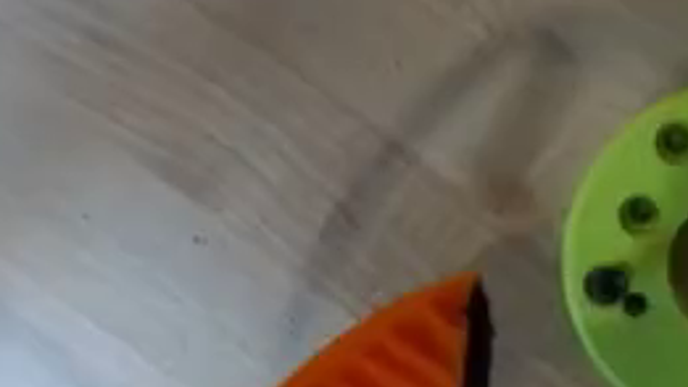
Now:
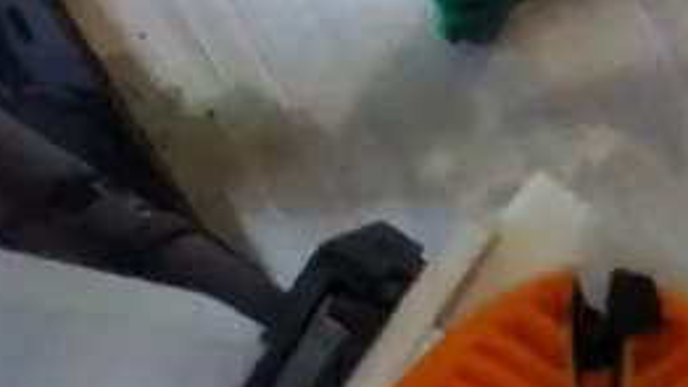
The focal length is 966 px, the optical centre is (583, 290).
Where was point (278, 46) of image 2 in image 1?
out of view
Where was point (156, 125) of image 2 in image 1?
out of view
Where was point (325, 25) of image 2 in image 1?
out of view
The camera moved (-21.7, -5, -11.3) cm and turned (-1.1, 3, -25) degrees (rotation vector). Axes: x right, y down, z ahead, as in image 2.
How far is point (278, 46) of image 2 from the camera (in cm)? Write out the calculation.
In image 1: out of view, so can't triangulate
Depth ≈ 37.1 cm
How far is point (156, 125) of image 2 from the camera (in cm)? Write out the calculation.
In image 1: out of view, so can't triangulate
Depth ≈ 38.0 cm
